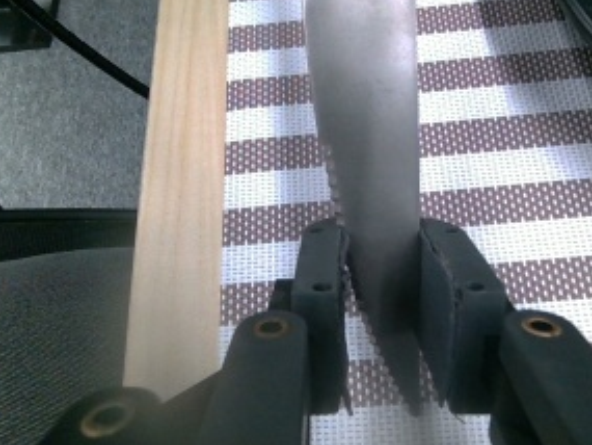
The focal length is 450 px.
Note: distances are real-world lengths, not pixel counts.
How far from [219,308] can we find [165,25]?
0.10 metres

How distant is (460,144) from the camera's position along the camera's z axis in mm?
132

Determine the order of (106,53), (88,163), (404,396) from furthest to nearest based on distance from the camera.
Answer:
(106,53), (88,163), (404,396)

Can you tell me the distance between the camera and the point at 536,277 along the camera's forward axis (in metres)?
0.12

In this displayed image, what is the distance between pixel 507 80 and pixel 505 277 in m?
0.06

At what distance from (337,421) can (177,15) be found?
0.14 metres

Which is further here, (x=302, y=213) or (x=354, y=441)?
(x=302, y=213)

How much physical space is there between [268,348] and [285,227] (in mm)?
72

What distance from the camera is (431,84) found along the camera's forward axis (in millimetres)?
140

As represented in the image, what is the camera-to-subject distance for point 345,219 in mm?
89

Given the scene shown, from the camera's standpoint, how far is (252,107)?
0.15 m

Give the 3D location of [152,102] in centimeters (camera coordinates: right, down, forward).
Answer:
(-4.7, -4.0, 15.6)

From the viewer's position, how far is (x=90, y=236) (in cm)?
31.6

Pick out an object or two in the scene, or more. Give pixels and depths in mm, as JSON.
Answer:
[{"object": "striped placemat", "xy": [545, 188], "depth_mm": 123}, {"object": "desk", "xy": [181, 167], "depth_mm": 145}, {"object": "knife", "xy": [366, 136], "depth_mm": 79}]

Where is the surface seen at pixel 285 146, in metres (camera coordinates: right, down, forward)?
(-0.003, -0.023, 0.141)

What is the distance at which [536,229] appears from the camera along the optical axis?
119 mm

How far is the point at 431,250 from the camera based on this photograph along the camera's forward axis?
0.263 feet

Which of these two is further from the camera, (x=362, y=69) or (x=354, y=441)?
(x=354, y=441)
